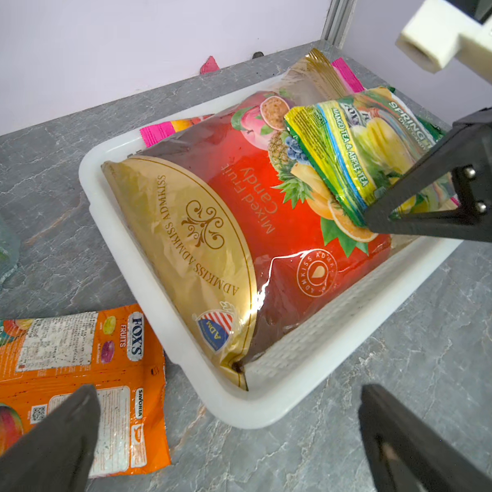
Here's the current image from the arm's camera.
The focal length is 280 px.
Q: in the gripper frame, how should the end effector translate to align with the green candy bag located at 362,144? (Unit: inches) Round it. Format: JSON Positive means right and down.
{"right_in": 4, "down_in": -2}

I need the distance from the fingertips to the white basket located at 143,272. (Unit: inches) Round it. Format: JSON
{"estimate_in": 5}

Is the orange candy bag located at 66,362 on the left or right of the gripper as seen in the photo? Format: JSON
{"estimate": "left"}

